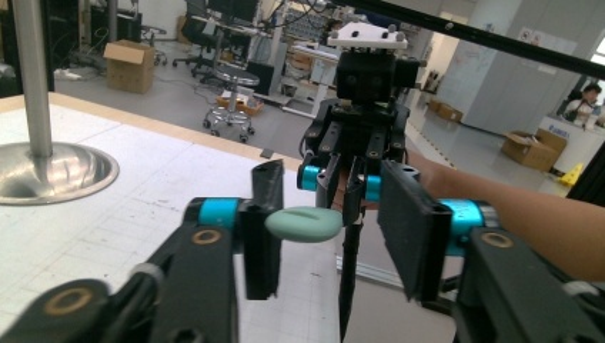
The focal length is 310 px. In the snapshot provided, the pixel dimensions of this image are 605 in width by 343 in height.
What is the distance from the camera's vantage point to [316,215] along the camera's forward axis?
0.269ft

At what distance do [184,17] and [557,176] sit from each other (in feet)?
16.868

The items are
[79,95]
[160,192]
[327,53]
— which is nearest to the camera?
[160,192]

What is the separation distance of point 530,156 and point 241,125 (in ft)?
12.137

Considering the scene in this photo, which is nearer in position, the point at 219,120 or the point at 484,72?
the point at 219,120

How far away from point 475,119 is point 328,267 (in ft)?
19.720

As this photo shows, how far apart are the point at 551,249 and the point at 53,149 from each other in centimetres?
54.9

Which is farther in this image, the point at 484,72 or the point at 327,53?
the point at 484,72

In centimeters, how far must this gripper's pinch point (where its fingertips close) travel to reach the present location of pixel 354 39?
14.8

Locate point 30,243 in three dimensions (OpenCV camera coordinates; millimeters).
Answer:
(-229, 61, 259)

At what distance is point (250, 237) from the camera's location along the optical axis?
0.070 meters

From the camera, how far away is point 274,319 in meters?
0.256

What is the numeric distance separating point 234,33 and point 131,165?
3711 millimetres

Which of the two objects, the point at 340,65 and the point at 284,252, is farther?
the point at 284,252

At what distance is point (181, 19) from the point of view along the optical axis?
3.944 m

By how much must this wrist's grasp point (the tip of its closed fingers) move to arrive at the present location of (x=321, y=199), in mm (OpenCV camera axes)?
(1, 8, 53)

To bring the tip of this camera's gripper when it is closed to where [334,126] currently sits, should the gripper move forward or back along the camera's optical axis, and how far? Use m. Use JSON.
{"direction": "forward", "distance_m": 0.118}

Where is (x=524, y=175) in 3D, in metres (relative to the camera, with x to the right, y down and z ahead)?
(2.612, 0.047, 3.617)

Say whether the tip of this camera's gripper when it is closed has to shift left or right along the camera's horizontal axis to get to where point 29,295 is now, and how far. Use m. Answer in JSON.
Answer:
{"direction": "left", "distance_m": 0.205}

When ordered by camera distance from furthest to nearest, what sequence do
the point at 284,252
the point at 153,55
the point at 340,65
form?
1. the point at 153,55
2. the point at 284,252
3. the point at 340,65

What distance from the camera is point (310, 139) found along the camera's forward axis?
0.215m

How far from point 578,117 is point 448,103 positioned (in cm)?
200.1

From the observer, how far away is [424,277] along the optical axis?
77mm

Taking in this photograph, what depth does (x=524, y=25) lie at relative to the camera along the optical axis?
15.219 feet

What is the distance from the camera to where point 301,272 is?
0.313m

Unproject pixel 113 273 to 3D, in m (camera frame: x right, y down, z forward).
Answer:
(-0.156, 0.085, 0.253)

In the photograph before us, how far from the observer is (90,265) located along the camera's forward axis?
0.255m
